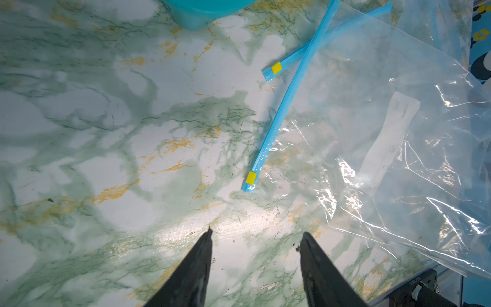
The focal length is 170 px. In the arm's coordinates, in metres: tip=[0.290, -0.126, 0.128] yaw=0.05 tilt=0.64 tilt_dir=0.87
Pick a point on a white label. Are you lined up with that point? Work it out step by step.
White label: at (374, 160)
Going straight down, the gripper lands at: (208, 189)
Offset right in the picture ≈ 0.305 m
Offset up in the picture ≈ 0.018 m
Picture right, in the arm's axes = (cos(yaw), sin(yaw)) = (cos(0.05), sin(0.05)) = (0.999, 0.050)
Picture up, in the arm's axes = (-sin(yaw), cos(yaw)) = (-0.050, 0.999)
Move = offset right * picture right + offset up * picture up = 0.305 * (0.999, 0.050) + 0.018 * (-0.050, 0.999) = (0.304, 0.033) m
New position = tip + move = (0.290, -0.126) + (0.304, 0.033) = (0.594, -0.093) m
Distance to move = sqrt(0.304^2 + 0.033^2) = 0.306 m
Lined up (within 0.02 m)? 0.306 >= 0.02, so no
